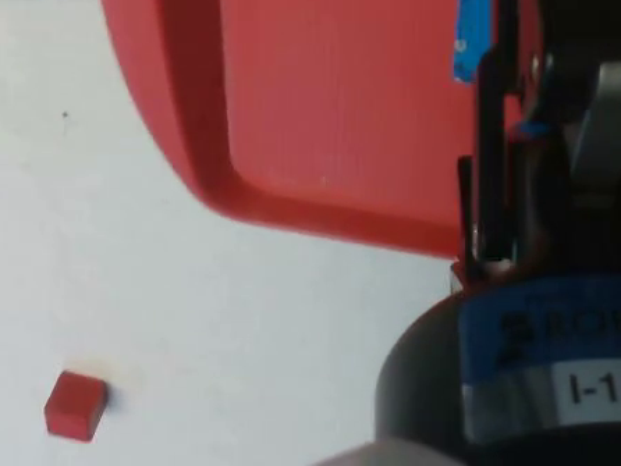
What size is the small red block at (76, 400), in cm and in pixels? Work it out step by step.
Real size ≈ 3.7 cm
Edges: (67, 436), (83, 376)
Apparent size = √((83 - 67)² + (436 - 376)²) = 62 px
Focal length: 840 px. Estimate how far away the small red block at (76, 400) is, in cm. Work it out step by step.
Depth = focal length × real size / apparent size = 840 × 3.7 / 62 = 50.1 cm
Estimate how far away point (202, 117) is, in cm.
36.4
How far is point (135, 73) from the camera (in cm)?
33.6
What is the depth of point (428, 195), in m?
0.392
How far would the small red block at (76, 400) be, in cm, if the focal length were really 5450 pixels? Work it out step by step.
Depth = focal length × real size / apparent size = 5450 × 3.7 / 62 = 325.2 cm
